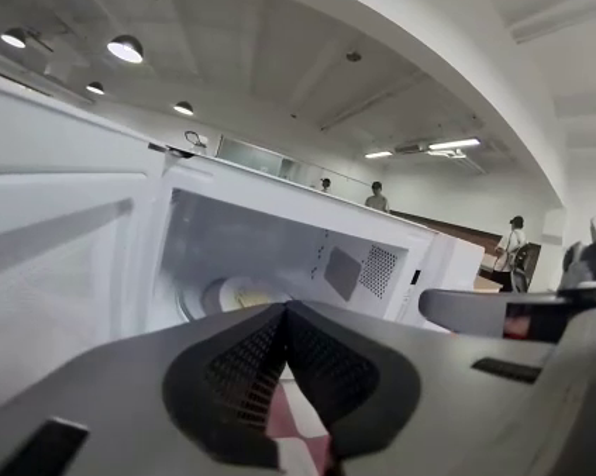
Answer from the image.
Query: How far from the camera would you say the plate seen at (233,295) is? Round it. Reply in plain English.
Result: The camera is separated from the plate seen at (233,295) by 14 inches.
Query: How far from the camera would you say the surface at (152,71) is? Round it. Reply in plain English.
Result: The camera is separated from the surface at (152,71) by 112 inches.
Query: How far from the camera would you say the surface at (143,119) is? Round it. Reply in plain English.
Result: The camera is separated from the surface at (143,119) by 139 inches.
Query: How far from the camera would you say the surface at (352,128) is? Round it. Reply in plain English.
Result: The camera is separated from the surface at (352,128) by 159 inches.
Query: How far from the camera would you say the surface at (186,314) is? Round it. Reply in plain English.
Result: The camera is separated from the surface at (186,314) by 10 inches.
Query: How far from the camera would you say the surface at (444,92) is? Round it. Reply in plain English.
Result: The camera is separated from the surface at (444,92) by 86 inches.
